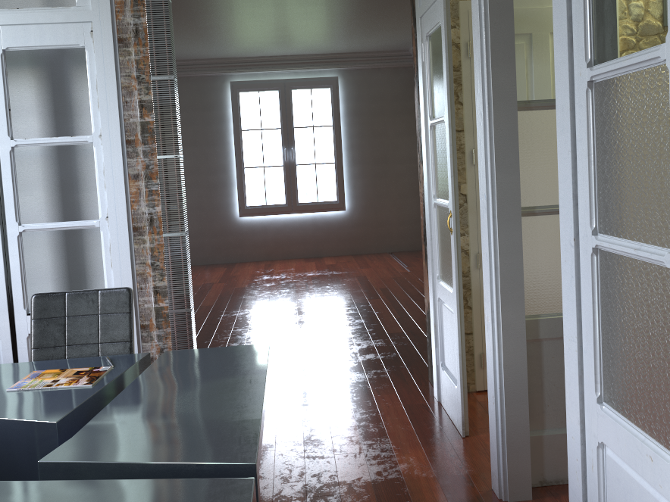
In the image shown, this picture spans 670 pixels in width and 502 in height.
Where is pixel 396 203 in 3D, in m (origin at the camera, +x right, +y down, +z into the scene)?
(0.93, -0.73, 10.15)

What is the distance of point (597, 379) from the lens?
1802mm

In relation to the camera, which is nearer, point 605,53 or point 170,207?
point 605,53

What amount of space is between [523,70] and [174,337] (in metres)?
2.16

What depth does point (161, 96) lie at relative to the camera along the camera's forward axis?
11.0ft

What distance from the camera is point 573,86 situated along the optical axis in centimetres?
178

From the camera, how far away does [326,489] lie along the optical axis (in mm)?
2974

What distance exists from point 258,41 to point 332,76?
172cm

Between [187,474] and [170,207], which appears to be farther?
[170,207]

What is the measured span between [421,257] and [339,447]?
627 centimetres

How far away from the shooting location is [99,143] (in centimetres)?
340

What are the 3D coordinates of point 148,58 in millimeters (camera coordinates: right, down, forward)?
(-944, -972, 3354)

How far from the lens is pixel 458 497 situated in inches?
112

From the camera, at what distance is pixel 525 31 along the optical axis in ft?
8.66

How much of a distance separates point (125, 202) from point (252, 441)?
1.93 metres

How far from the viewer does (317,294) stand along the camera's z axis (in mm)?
7267

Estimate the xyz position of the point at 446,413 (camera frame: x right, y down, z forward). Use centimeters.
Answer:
(61, 89, 373)

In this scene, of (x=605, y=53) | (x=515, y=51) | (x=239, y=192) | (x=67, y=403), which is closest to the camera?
(x=605, y=53)

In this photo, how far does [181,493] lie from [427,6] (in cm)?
271

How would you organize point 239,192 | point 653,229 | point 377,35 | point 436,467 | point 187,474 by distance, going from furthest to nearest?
point 239,192 → point 377,35 → point 436,467 → point 187,474 → point 653,229

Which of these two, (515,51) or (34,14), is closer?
(515,51)

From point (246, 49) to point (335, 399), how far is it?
6.20 m

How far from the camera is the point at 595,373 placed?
1.80 meters
